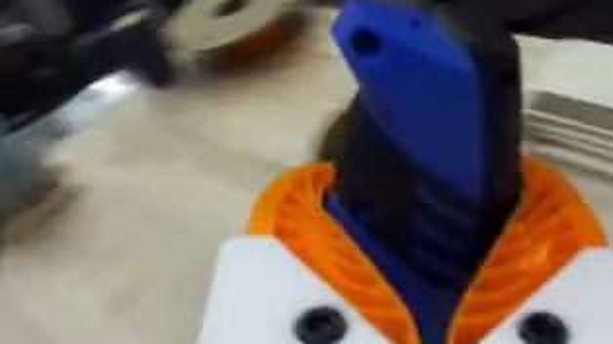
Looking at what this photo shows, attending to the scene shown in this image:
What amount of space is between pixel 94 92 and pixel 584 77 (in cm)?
78.3

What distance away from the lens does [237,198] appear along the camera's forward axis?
2.639 feet

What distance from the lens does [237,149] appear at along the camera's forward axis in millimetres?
878

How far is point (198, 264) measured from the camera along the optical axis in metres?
0.743

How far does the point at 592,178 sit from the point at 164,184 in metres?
0.501

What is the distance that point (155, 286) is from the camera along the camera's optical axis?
0.747 m

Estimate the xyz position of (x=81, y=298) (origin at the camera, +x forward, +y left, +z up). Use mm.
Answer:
(781, 227, -128)

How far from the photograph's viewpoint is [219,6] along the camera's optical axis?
1087 millimetres

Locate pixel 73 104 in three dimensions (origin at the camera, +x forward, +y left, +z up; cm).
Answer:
(115.4, 35.1, 10.5)

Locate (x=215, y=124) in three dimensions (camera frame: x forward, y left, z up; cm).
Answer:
(94.5, 11.4, 6.2)

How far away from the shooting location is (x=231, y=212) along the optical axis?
79.0cm

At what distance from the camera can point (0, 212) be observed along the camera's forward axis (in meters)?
0.907

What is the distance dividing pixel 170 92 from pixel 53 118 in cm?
20.1

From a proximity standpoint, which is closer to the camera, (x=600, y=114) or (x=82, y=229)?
(x=600, y=114)

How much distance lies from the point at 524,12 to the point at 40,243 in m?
0.850

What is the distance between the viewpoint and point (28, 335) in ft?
2.524

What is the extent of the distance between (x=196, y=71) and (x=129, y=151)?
17.4 centimetres

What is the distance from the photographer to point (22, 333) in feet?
2.544

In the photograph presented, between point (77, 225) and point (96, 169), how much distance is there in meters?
0.108
